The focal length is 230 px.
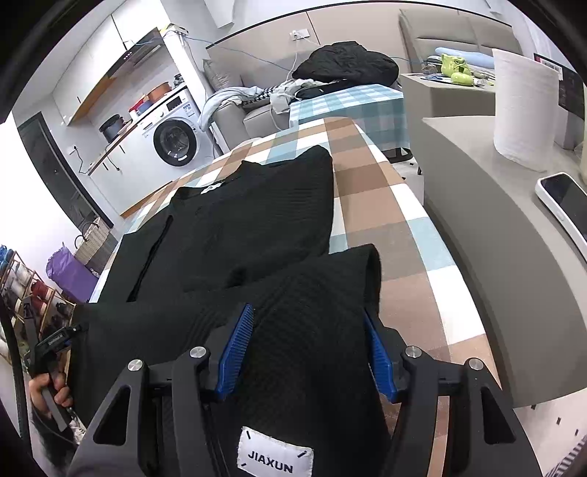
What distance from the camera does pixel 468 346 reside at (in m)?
0.123

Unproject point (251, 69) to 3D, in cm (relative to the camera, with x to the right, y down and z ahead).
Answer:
(-55.6, -204.9, 179.9)

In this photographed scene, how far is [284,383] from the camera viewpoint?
4.53 inches

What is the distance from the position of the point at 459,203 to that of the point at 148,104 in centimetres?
274.2

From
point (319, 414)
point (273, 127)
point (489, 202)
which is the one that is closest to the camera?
point (319, 414)

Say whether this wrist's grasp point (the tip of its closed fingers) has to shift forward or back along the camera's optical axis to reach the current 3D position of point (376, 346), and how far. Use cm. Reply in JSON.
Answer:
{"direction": "back", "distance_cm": 4.1}

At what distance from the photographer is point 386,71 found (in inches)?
47.92

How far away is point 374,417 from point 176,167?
2661 mm

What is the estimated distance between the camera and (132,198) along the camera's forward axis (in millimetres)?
2355

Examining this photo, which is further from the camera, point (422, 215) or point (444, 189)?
point (444, 189)

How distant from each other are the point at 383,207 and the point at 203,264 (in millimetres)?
227

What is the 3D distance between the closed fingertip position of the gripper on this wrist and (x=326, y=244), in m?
0.105

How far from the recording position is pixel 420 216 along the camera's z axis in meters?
0.214

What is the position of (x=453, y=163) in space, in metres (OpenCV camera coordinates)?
(0.190, -0.114, 0.217)

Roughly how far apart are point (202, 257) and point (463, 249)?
1.143 feet

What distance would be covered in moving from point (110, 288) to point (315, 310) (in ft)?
1.378

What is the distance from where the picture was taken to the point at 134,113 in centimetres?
161.8

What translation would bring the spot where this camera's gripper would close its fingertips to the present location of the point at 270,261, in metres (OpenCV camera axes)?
(-0.032, -0.030, 0.093)

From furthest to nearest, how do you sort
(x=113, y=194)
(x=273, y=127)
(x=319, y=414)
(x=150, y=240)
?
(x=113, y=194) > (x=273, y=127) > (x=150, y=240) > (x=319, y=414)

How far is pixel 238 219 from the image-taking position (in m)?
0.288

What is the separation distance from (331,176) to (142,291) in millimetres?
323

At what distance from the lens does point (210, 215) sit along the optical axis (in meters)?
0.321

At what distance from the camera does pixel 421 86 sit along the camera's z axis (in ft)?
1.549

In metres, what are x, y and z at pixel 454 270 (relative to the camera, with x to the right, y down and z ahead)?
(0.135, 0.014, 0.165)

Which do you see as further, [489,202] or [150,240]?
[150,240]

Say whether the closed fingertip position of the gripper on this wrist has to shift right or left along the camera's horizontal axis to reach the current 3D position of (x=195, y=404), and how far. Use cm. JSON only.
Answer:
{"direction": "left", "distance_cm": 3.3}

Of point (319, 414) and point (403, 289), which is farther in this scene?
point (403, 289)
